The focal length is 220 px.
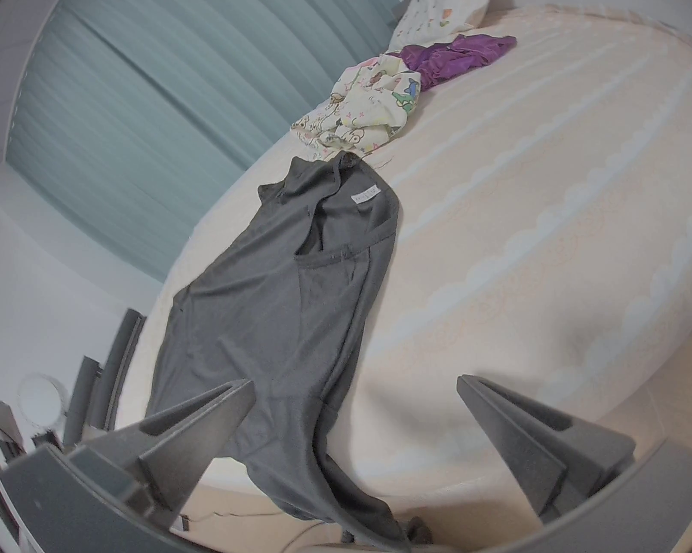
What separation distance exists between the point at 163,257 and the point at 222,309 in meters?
2.320

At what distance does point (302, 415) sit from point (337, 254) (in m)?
0.136

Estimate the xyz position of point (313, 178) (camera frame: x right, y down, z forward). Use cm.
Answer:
(-5.1, -15.1, 32.5)

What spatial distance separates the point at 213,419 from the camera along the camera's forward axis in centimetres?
6.3

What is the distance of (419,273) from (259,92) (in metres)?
1.679

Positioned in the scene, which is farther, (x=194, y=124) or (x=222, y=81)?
(x=194, y=124)

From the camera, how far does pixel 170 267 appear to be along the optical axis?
201.2cm

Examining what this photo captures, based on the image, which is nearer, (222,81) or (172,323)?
(172,323)

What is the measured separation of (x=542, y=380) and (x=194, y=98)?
1936mm

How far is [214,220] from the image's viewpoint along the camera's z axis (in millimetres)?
900

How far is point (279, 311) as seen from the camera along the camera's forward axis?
233 mm

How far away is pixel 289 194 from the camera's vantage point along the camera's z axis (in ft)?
1.249

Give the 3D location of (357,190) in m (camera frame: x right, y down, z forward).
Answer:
(0.014, -0.106, 0.263)

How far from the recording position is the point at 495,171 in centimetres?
15.5

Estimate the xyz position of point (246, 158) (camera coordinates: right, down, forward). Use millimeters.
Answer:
(-747, -872, 1454)

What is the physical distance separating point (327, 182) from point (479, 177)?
0.216m

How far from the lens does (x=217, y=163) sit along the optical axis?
1.427 meters

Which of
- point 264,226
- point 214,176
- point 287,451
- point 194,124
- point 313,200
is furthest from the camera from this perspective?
point 214,176

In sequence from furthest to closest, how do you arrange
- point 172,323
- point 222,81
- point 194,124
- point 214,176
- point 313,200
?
point 214,176 → point 194,124 → point 222,81 → point 172,323 → point 313,200

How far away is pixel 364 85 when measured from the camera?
357 millimetres

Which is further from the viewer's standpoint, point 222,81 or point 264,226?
point 222,81

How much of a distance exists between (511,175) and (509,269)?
0.088 meters

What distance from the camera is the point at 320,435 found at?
0.132 m
